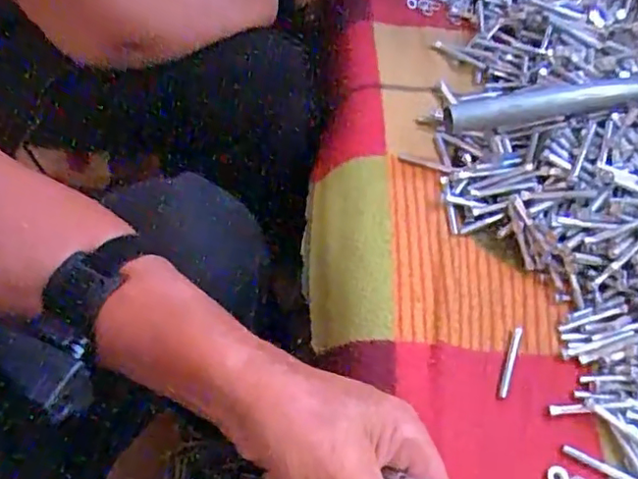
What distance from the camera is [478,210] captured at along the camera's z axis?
504 mm

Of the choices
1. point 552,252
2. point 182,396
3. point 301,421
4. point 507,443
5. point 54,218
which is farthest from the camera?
point 552,252

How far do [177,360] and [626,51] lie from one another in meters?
0.491

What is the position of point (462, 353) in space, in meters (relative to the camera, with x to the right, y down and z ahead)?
(0.107, 0.085, 0.435)

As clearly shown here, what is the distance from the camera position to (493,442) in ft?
1.346

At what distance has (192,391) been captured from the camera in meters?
0.319

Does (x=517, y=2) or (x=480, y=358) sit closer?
(x=480, y=358)

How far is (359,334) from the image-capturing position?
447 mm

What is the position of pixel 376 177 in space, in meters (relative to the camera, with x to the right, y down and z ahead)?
(0.050, -0.054, 0.509)

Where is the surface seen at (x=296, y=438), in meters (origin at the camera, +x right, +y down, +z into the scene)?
(-0.011, 0.098, 0.287)

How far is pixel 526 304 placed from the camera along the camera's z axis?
470 mm

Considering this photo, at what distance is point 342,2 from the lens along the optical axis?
0.599 metres

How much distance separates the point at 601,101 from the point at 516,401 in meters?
0.265

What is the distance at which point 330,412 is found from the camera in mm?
294

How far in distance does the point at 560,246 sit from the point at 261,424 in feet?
0.950

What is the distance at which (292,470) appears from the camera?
288 mm

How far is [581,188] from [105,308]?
375 mm

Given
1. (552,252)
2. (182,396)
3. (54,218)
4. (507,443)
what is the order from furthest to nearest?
(552,252) > (507,443) > (54,218) > (182,396)

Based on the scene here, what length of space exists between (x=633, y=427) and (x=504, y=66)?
349 mm

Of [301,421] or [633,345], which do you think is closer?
[301,421]

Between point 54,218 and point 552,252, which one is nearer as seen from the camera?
point 54,218

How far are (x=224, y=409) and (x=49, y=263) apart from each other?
13.9 centimetres

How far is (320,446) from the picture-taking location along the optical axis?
28.5 centimetres
